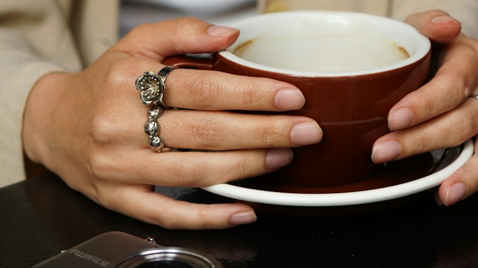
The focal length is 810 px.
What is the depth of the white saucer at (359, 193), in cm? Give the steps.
Opposite edges: (214, 195), (473, 151)
Actual size ≈ 17.0 cm
Apparent size = √((473 − 214)² + (195 − 151)²) = 263 px
Distance = focal length × actual size / apparent size = 810 × 17.0 / 263 = 52.4 cm
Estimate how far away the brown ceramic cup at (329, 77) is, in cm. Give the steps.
Opposite edges: (207, 65), (430, 65)
Actual size ≈ 15.6 cm
Apparent size = 430 − 207 = 223 px
Distance = focal length × actual size / apparent size = 810 × 15.6 / 223 = 56.7 cm
